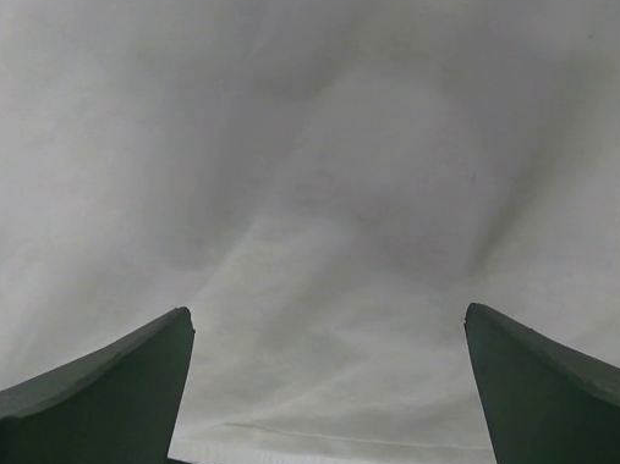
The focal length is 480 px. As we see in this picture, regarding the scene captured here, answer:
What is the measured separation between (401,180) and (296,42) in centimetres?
5.4

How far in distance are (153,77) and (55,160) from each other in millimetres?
52

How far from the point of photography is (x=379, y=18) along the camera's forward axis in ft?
0.455

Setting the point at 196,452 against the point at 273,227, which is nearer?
the point at 273,227

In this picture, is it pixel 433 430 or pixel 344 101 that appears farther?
pixel 433 430

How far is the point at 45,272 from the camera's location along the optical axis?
202 millimetres

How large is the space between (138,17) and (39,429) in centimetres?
12.2

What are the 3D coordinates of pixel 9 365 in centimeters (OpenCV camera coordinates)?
(-14.6, 6.5, 23.3)

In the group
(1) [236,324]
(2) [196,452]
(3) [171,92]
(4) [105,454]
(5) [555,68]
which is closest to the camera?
(4) [105,454]

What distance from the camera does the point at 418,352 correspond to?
0.630ft

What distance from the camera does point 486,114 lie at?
146 mm

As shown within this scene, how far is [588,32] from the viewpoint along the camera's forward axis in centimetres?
13.1

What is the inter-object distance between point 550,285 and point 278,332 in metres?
0.108

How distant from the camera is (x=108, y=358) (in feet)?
0.333

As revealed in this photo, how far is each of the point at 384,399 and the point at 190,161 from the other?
13.0cm

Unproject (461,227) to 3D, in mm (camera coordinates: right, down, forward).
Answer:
(53, -1, 164)

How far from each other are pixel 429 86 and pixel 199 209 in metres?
0.090

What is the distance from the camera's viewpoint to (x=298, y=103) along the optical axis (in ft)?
0.503

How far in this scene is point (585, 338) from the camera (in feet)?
0.579

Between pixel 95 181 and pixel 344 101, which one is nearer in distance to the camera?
pixel 344 101

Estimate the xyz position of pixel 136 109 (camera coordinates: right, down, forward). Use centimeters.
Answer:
(-5.7, -4.0, 16.3)

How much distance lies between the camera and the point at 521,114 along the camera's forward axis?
5.66 inches

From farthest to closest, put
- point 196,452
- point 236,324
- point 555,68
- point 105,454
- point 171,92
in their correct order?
point 196,452, point 236,324, point 171,92, point 555,68, point 105,454
